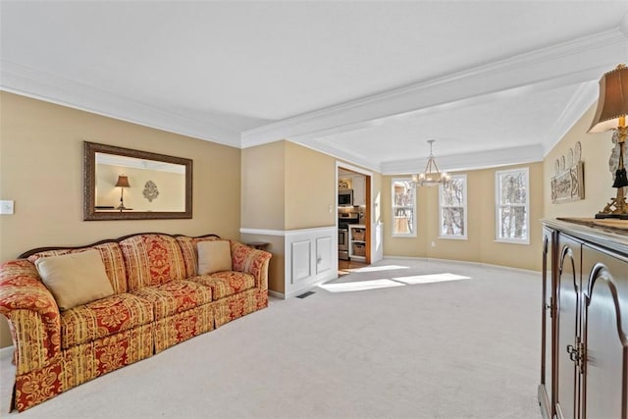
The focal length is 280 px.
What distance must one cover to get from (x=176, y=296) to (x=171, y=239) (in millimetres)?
1012

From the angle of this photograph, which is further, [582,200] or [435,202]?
[435,202]

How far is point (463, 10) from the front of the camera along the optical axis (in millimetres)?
1795

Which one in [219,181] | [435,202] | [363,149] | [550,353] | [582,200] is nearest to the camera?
[550,353]

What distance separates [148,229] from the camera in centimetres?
351

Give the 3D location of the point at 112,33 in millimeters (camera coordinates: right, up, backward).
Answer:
(-1443, 1257, -2035)

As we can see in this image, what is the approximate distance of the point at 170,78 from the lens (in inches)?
107

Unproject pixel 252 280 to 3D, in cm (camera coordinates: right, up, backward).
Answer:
(-77, -89, -358)

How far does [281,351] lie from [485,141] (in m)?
4.92

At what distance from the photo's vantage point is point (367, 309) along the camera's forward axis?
3.63 metres

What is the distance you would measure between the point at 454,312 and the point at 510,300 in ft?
3.61

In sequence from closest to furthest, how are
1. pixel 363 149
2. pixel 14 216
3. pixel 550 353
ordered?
pixel 550 353 < pixel 14 216 < pixel 363 149

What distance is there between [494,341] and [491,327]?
0.39m

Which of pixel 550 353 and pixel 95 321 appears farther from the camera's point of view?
pixel 95 321

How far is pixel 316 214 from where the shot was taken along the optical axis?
493 centimetres

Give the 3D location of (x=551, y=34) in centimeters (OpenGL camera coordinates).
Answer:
(171, 126, -204)

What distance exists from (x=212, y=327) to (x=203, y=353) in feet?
1.72

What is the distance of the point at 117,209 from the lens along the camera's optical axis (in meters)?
3.21

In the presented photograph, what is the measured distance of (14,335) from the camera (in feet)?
6.03

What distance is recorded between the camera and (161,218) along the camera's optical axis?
11.8 ft

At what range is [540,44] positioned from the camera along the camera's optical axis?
216 cm

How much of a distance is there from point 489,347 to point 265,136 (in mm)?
3738

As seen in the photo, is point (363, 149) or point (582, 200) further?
point (363, 149)
